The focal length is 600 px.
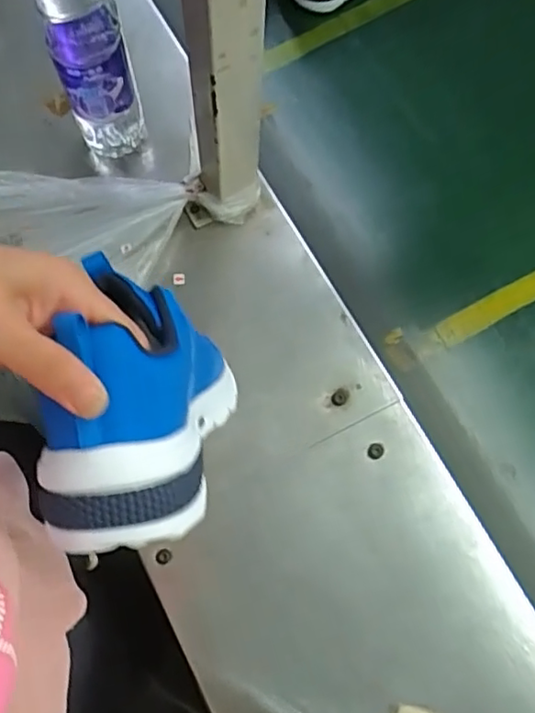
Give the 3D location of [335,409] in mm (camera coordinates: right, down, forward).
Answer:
(57, 48, 549)

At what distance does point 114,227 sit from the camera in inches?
22.40

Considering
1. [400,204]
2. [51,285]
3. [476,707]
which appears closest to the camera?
[51,285]

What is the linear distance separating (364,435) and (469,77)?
0.41 metres

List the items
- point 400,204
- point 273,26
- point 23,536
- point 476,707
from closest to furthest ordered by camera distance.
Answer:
point 23,536
point 476,707
point 400,204
point 273,26

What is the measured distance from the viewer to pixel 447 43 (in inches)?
27.37

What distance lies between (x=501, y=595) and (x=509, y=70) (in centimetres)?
52.0

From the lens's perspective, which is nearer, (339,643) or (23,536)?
(23,536)

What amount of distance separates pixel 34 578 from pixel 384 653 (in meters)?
0.30

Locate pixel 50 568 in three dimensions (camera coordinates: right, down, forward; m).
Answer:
(-0.135, 0.131, 0.354)

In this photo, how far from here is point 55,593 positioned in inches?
13.83

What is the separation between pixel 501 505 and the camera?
1.866 feet

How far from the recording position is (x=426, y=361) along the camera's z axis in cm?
59.9

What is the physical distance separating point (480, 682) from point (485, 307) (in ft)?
1.06

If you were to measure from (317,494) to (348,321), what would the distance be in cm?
16.0

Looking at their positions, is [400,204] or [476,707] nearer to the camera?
[476,707]

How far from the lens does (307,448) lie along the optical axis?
21.36 inches

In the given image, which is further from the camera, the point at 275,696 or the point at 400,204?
the point at 400,204

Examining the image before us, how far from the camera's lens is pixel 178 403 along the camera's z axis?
302mm

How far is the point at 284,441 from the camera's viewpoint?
0.54m

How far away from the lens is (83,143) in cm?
60.9

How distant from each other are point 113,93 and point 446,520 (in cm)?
46.3

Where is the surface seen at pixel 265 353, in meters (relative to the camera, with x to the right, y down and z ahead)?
(-0.005, -0.002, 0.562)
